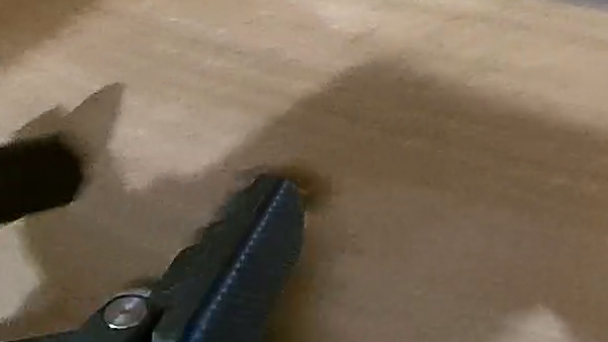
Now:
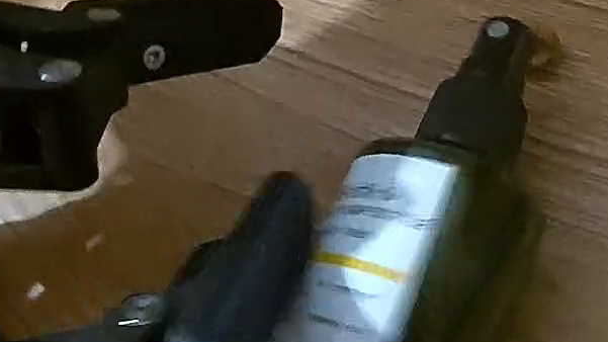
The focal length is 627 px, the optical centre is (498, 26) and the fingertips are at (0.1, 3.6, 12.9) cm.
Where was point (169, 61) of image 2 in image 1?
out of view
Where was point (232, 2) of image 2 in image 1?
[37, 157]
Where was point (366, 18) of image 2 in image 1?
[169, 153]
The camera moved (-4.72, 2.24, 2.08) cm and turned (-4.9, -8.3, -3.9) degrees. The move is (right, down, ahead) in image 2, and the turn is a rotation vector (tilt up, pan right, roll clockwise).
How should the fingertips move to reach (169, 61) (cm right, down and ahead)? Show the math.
In image 1: out of view, so can't triangulate
Depth: about 11.5 cm
Right of the camera: about -6.7 cm
Down from the camera: about 0.7 cm
Offset = (right, down, depth) - fingertips = (-6.7, 0.7, 11.5) - (0.1, 3.6, 12.9) = (-6.8, -2.9, -1.4) cm
If I closed now, would that point be between the fingertips? no
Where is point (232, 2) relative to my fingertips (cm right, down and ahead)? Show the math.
In image 1: (37, 157)
Lens distortion: too large to triangulate
Depth: about 13.1 cm
Right of the camera: about -5.9 cm
Down from the camera: about -0.5 cm
Offset = (right, down, depth) - fingertips = (-5.9, -0.5, 13.1) - (0.1, 3.6, 12.9) = (-6.0, -4.1, 0.2) cm
If I closed now, would that point be between the fingertips? no
